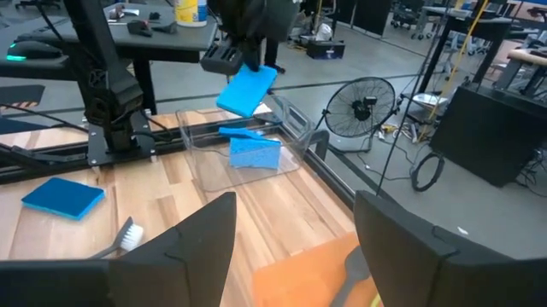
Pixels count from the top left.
jaw tip to the sponge distance	37.5 centimetres
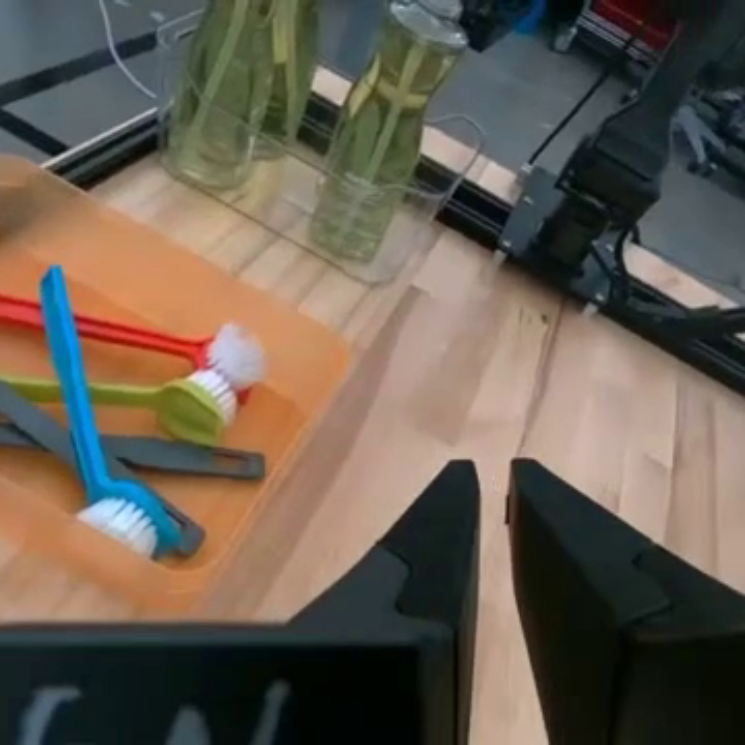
jaw tip to the brushes at (x=79, y=404) distance	32.0 centimetres
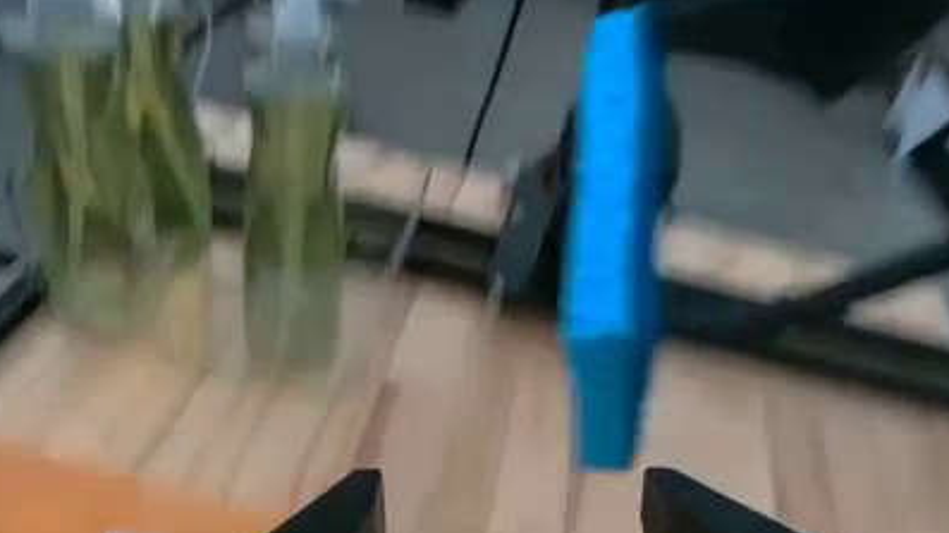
jaw tip to the sponge at (x=610, y=249) distance	6.1 centimetres
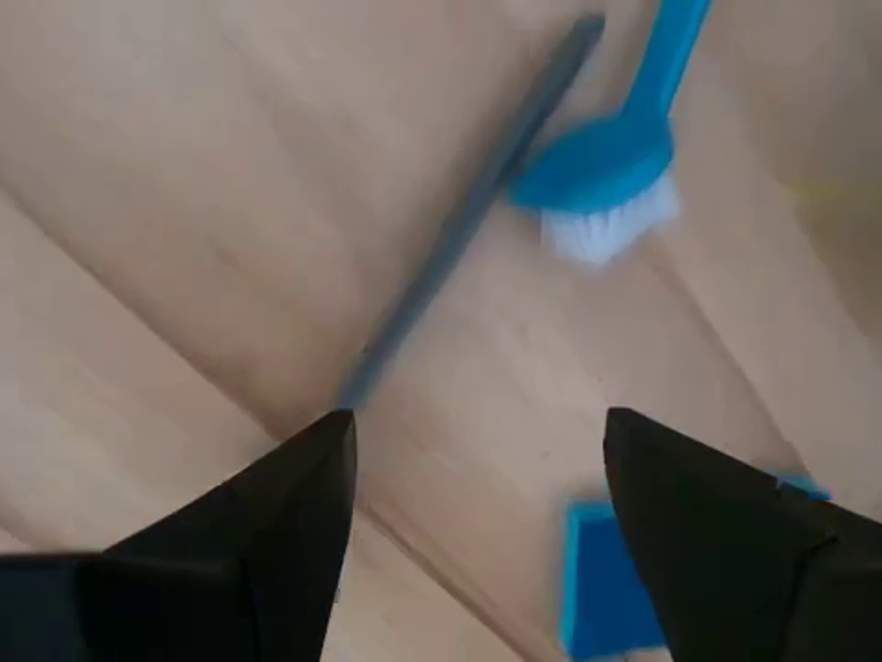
jaw tip to the grey brush handle at (x=463, y=219) distance	9.3 centimetres
